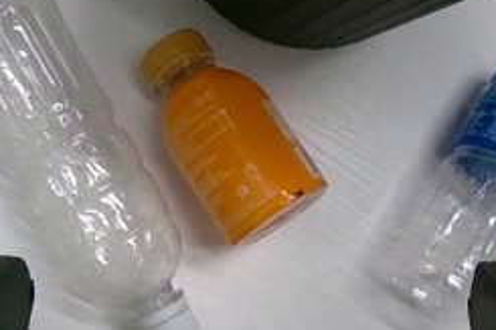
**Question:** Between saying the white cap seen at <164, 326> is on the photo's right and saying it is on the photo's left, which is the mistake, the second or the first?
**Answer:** The first

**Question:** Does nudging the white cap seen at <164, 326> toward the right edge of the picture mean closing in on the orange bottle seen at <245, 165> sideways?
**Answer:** Yes

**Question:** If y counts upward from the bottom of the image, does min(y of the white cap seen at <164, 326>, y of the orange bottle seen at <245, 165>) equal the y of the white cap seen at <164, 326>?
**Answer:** Yes

